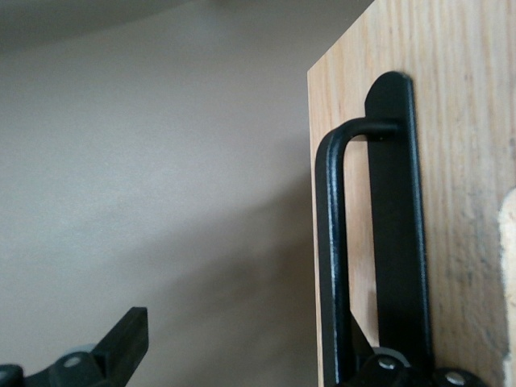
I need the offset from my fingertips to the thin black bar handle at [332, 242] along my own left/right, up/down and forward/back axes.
right by 3.7 cm, up by 4.5 cm, back by 4.7 cm
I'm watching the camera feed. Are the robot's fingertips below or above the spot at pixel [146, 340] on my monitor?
above
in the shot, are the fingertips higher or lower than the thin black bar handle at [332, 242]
lower
